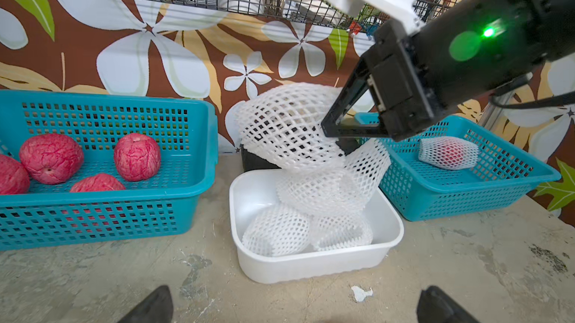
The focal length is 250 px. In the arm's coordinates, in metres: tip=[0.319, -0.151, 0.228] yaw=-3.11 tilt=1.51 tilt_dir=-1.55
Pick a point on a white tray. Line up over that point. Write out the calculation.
White tray: at (253, 190)
Where the gripper would land: below the picture
Gap right in the picture ~ -0.044 m
Gap up in the picture ~ 0.275 m
Picture right, in the arm's axes = (cos(yaw), sin(yaw)) = (cos(-3.11), sin(-3.11)) = (-1.000, -0.032)
Picture up, in the arm's axes = (-sin(yaw), cos(yaw)) = (0.032, -1.000)
Move = gap right * picture right + gap up * picture up = -0.044 * (-1.000, -0.032) + 0.275 * (0.032, -1.000) = (0.053, -0.274) m
New position = tip + move = (0.319, -0.151) + (0.053, -0.274) = (0.372, -0.425) m
Length of the move = sqrt(0.053**2 + (-0.274)**2) = 0.279 m
Lined up to begin with (within 0.02 m)? 0.279 >= 0.02, so no
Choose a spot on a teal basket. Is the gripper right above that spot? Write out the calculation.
Teal basket: at (427, 192)
Where the gripper would land: below the picture
Gap right in the picture ~ 0.235 m
Gap up in the picture ~ 0.269 m
Picture right, in the arm's axes = (cos(yaw), sin(yaw)) = (cos(-3.11), sin(-3.11)) = (-1.000, -0.032)
Picture up, in the arm's axes = (-sin(yaw), cos(yaw)) = (0.032, -1.000)
Move = gap right * picture right + gap up * picture up = 0.235 * (-1.000, -0.032) + 0.269 * (0.032, -1.000) = (-0.226, -0.277) m
New position = tip + move = (0.319, -0.151) + (-0.226, -0.277) = (0.093, -0.428) m
Length of the move = sqrt((-0.226)**2 + (-0.277)**2) = 0.357 m
Lined up (within 0.02 m)? 0.357 >= 0.02, so no
